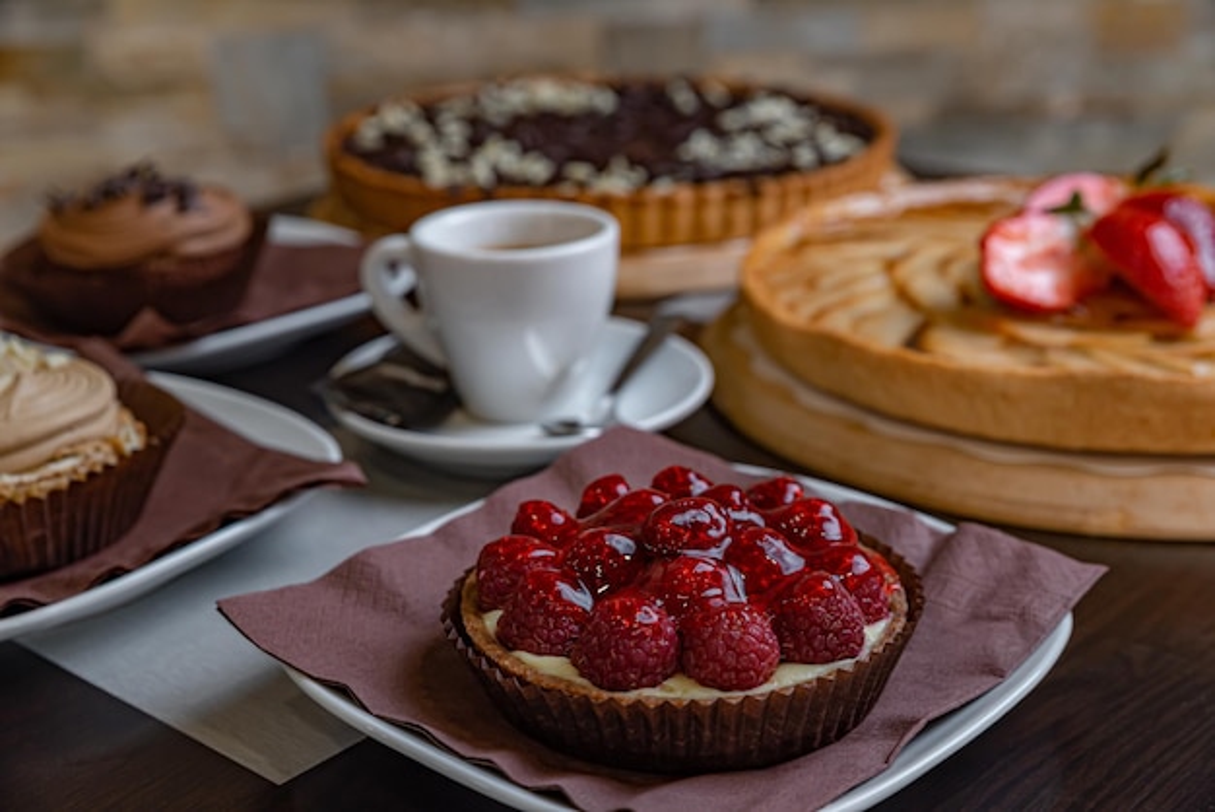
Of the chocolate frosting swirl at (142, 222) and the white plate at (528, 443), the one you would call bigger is the white plate.
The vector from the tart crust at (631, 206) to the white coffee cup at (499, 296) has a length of 7.0in.
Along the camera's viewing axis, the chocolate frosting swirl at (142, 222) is 32.4in out.
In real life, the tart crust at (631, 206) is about 8.6in long.
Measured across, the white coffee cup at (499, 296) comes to 2.8in.
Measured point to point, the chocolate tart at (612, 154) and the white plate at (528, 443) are 11.4in apart.
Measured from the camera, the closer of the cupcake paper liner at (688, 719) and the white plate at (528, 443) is the cupcake paper liner.
